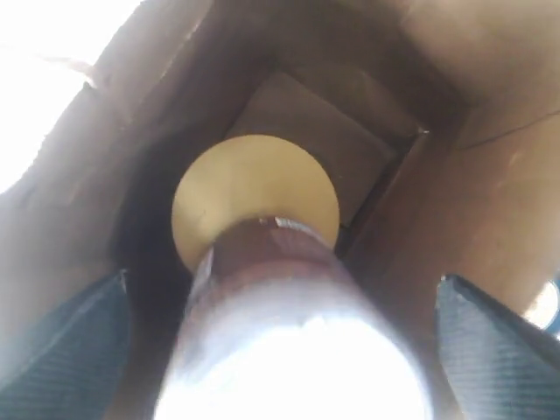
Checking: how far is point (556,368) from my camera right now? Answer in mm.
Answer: 73 mm.
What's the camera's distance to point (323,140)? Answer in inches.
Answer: 15 in.
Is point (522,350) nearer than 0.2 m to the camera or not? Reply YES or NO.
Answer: YES.
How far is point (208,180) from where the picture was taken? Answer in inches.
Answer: 9 in.
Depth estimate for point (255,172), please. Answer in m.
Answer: 0.24 m.
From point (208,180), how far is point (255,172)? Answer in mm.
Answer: 26 mm.
